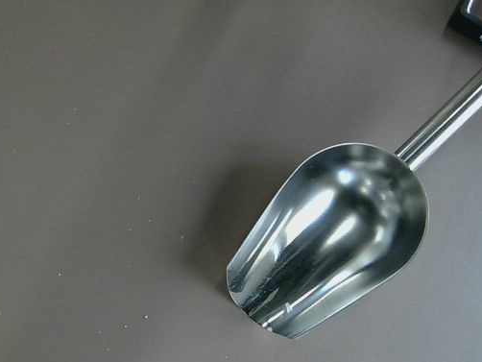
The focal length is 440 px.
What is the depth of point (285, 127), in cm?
33.9
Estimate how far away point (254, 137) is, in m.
0.337
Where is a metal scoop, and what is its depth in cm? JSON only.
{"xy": [345, 223], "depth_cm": 31.6}
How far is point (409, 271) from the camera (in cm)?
33.3
